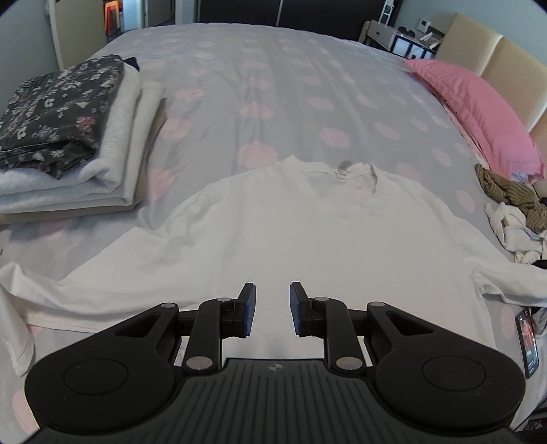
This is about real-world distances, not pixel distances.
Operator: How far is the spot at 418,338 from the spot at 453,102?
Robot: 44.5 inches
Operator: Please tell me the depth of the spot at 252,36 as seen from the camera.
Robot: 34.4 inches
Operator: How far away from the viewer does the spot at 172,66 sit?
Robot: 24.0 inches
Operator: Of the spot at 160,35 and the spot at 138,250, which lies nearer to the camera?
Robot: the spot at 138,250
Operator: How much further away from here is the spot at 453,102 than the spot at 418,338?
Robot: 27.8 inches
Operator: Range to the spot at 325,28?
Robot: 67.6 inches
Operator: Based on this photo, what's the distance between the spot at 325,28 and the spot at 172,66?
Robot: 73.0 inches
